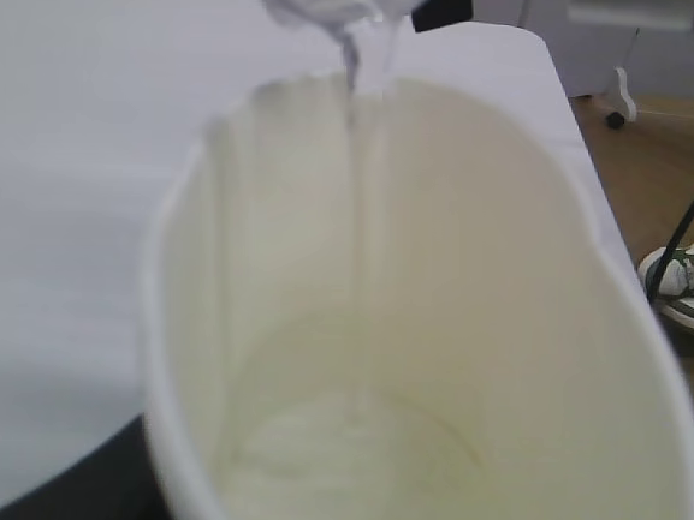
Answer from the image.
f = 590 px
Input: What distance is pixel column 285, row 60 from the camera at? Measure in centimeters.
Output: Roughly 39.2 centimeters from the viewpoint.
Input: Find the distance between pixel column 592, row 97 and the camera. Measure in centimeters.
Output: 171.7 centimeters.
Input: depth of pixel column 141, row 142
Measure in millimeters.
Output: That's 310 millimeters.
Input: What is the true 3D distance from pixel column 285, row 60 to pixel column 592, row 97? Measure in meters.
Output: About 1.562 meters.
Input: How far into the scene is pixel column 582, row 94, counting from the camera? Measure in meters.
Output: Around 1.707 meters.
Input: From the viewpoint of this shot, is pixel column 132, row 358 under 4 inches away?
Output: No
